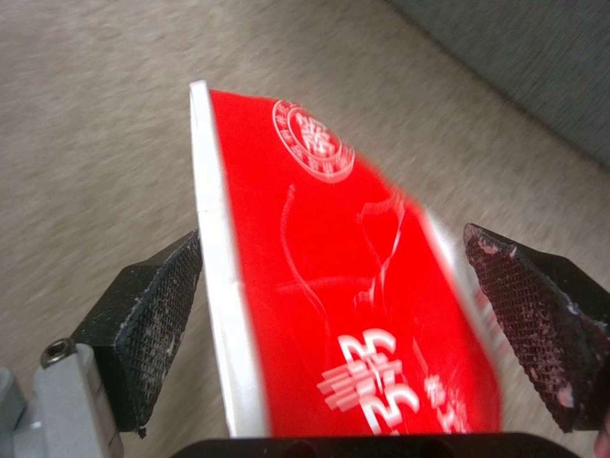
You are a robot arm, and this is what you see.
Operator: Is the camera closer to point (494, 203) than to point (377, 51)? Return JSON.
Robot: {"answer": true}
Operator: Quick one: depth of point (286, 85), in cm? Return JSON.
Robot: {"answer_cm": 22.4}
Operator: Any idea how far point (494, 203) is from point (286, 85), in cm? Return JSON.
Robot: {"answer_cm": 16.1}
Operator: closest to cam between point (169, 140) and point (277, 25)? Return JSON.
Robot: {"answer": "point (169, 140)"}
